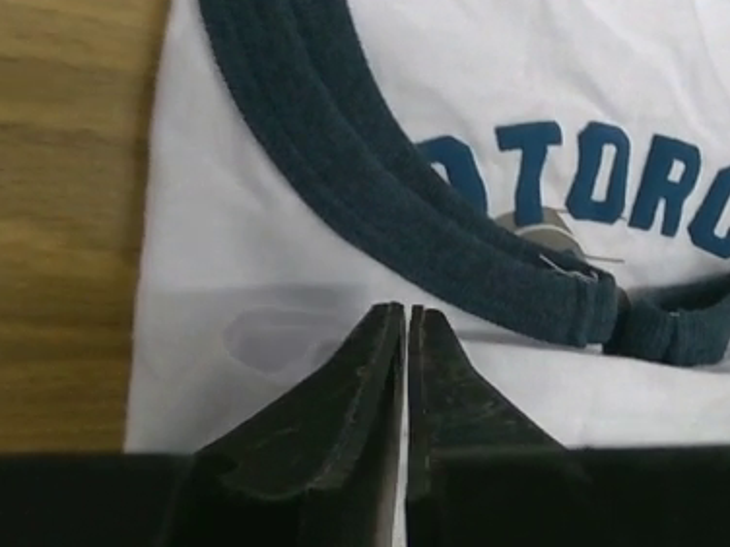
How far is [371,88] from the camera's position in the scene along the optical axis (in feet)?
0.515

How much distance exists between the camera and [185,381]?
0.504ft

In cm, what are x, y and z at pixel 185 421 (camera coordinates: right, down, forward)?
(-3.5, 2.9, 15.5)

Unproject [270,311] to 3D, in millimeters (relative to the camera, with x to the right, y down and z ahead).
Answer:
(-19, 8, 158)

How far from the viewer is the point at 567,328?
0.181 metres

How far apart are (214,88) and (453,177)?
56 millimetres

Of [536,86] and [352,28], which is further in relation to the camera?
[536,86]

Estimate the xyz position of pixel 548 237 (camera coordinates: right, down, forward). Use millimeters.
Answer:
(45, -9, 184)

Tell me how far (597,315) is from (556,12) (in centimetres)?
7.4

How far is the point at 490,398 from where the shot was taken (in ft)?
0.313

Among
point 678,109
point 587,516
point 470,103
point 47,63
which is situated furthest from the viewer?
point 678,109

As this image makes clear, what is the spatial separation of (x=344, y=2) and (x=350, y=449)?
102mm

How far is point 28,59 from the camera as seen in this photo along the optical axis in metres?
0.136

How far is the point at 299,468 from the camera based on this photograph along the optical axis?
0.075 m

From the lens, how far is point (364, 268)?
0.537 ft

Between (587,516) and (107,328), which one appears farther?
(107,328)

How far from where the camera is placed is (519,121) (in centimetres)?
17.7

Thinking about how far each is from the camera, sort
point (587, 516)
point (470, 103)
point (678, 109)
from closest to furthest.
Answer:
point (587, 516), point (470, 103), point (678, 109)

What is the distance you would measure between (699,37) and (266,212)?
5.08 inches

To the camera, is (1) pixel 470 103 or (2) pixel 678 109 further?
(2) pixel 678 109

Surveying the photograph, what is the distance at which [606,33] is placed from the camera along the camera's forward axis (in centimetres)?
18.2

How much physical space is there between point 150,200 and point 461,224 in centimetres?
6.6
